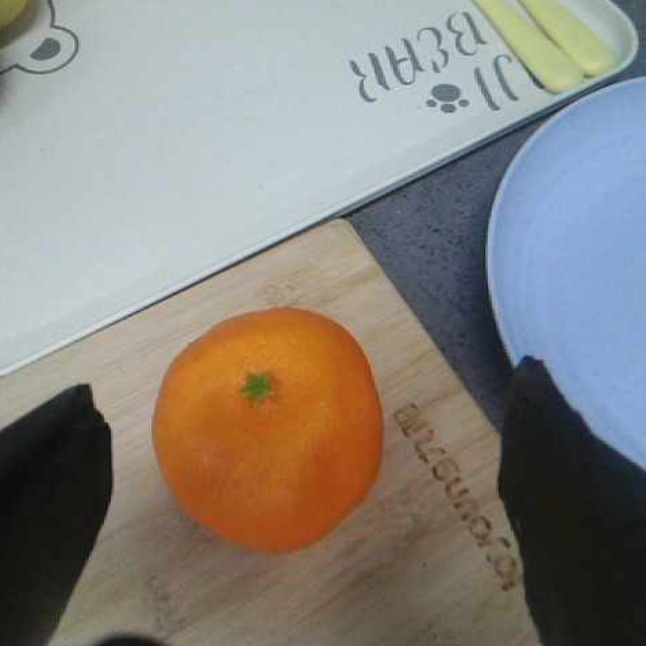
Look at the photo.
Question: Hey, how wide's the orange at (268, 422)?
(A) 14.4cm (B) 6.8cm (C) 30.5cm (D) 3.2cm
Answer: B

